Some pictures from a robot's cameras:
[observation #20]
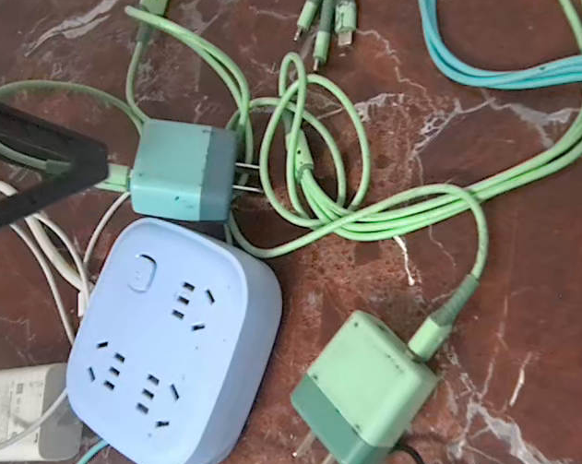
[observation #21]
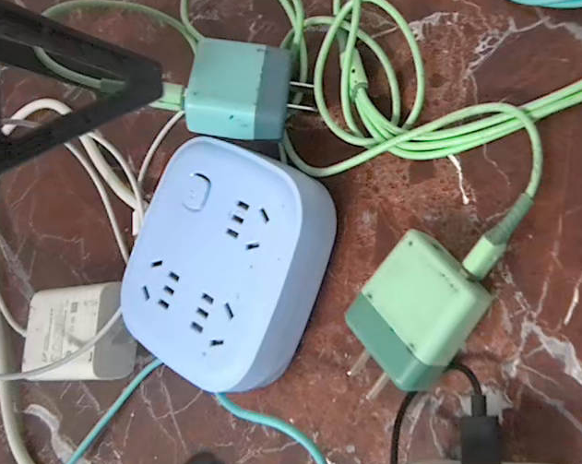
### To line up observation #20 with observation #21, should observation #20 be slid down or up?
Up.

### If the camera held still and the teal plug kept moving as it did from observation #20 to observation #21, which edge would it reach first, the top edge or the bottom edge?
The top edge.

